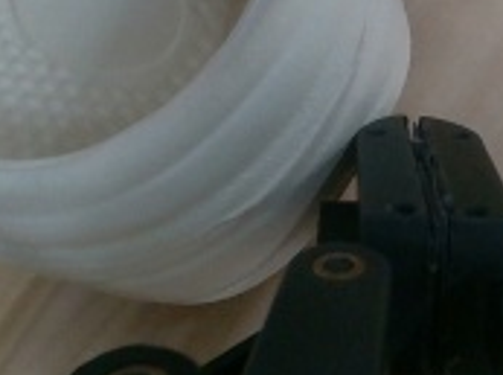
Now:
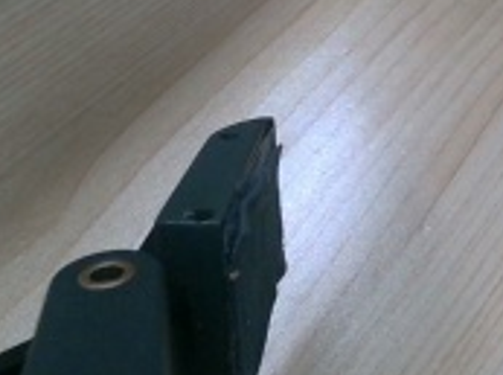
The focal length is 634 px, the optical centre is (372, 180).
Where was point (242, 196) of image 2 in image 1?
on the gripper
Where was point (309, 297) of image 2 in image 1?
out of view
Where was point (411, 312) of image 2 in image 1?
out of view
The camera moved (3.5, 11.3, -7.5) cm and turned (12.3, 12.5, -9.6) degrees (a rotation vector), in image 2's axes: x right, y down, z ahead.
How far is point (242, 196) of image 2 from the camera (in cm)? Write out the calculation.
Same point in image 1: it moves with the camera, so can't triangulate
Depth ≈ 8.6 cm
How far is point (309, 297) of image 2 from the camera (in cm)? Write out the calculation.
Same point in image 1: out of view, so can't triangulate
Depth ≈ 14.5 cm
